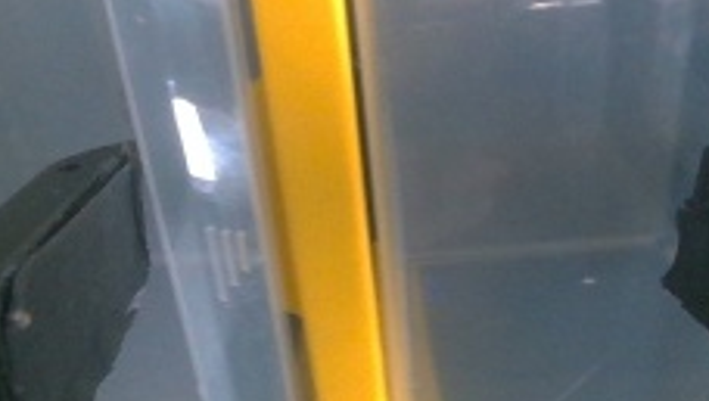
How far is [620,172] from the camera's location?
95mm

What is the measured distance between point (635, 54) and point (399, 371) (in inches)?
2.56

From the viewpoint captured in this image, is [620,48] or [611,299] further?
[611,299]

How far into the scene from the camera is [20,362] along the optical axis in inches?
2.60

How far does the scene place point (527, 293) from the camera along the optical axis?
0.369ft

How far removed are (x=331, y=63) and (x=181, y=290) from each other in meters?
0.04

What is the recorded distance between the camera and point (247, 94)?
9.0 cm

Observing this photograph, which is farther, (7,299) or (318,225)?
(318,225)

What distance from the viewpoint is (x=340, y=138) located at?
0.305 feet

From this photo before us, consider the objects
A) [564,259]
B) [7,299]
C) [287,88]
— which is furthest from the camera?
[564,259]

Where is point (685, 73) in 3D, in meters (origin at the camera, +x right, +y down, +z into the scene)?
(0.046, -0.018, 0.093)

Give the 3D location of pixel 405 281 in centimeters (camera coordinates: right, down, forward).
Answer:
(0.8, 1.3, 11.1)

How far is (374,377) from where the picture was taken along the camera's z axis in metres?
0.12

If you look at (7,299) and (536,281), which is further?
(536,281)

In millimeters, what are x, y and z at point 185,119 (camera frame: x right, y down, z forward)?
(-22, -11, 88)

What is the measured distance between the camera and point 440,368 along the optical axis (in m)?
0.12

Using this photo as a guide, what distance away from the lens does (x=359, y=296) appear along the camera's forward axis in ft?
0.35

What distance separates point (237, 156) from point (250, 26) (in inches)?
0.72

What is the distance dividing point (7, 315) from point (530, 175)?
7.1 cm

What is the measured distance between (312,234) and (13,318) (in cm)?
4.5

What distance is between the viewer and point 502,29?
0.09 meters

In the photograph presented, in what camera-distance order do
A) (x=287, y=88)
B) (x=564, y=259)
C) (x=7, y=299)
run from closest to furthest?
1. (x=7, y=299)
2. (x=287, y=88)
3. (x=564, y=259)

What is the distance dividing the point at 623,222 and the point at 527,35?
0.097 ft
